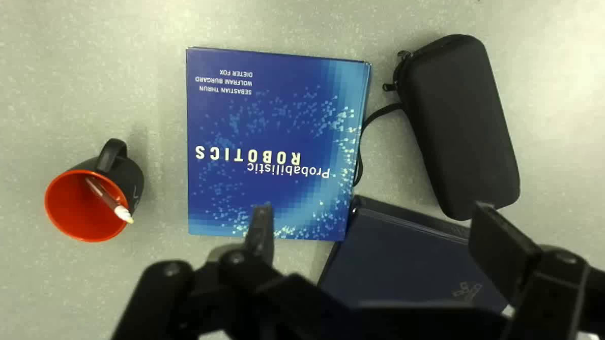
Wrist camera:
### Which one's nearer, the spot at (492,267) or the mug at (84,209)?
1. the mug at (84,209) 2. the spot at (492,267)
2

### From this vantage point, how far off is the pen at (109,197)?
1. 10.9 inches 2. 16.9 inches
2

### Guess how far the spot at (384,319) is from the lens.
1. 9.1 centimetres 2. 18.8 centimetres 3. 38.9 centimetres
1

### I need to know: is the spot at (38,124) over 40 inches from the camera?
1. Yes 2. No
2

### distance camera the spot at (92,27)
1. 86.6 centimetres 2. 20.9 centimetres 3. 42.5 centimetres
3

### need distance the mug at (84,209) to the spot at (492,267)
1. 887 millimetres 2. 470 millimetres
2

